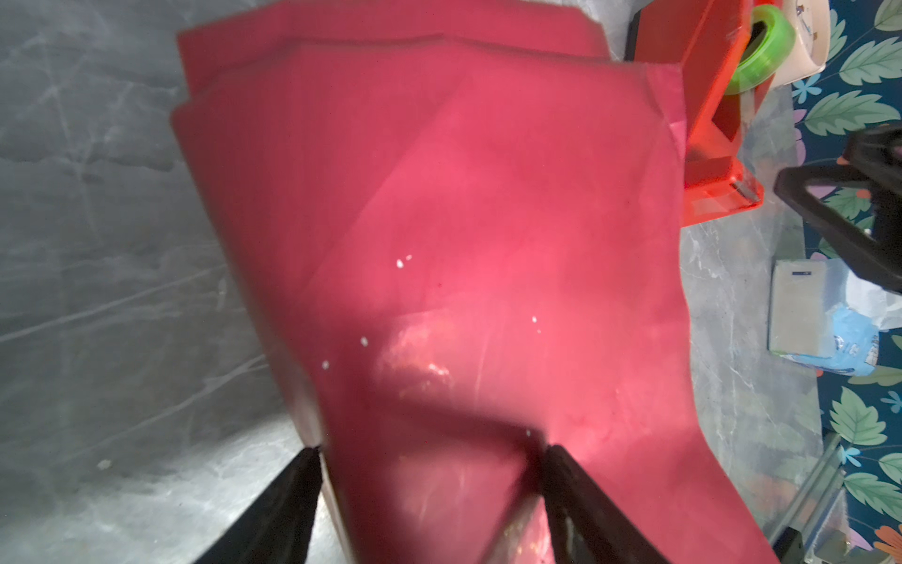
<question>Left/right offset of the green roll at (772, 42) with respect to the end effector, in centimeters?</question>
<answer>23.3 to the right</answer>
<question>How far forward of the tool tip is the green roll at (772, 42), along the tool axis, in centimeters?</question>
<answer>19.7</answer>
